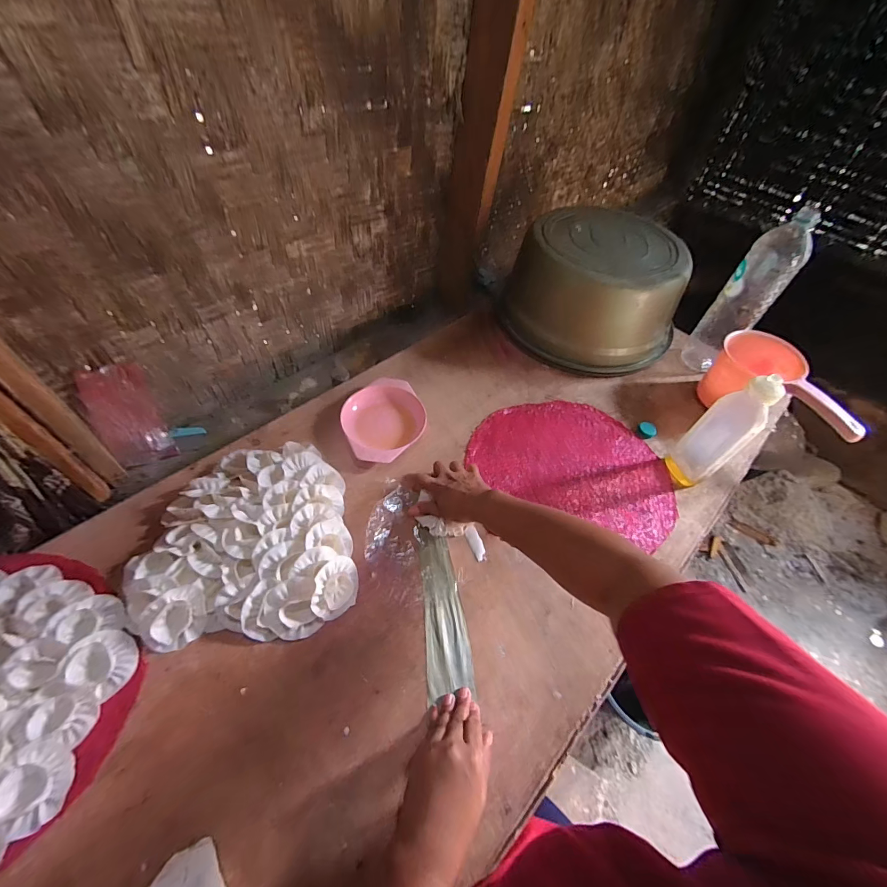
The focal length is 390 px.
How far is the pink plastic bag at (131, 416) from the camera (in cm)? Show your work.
Edge pixels: (102, 367), (146, 464)
True span: about 18.2 cm
Span in the image = sqrt((146 - 102)^2 + (464 - 367)^2) = 107 px
Distance from the camera = focal length * true span / span in the image = 390 * 18.2 / 107 = 66.3 cm
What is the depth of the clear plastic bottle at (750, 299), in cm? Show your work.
Edge pixels: (816, 207), (686, 366)
True span: about 39.9 cm
Span in the image = sqrt((816 - 686)^2 + (366 - 207)^2) = 205 px
Distance from the camera = focal length * true span / span in the image = 390 * 39.9 / 205 = 75.9 cm
